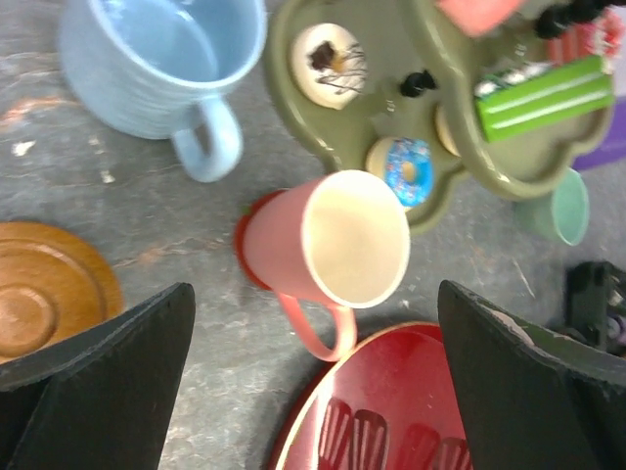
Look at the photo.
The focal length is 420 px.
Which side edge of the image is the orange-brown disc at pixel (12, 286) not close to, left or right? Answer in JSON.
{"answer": "right"}
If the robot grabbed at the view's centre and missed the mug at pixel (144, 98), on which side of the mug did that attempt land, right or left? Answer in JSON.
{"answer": "right"}
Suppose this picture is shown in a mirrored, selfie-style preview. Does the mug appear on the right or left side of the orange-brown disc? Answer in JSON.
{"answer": "left"}
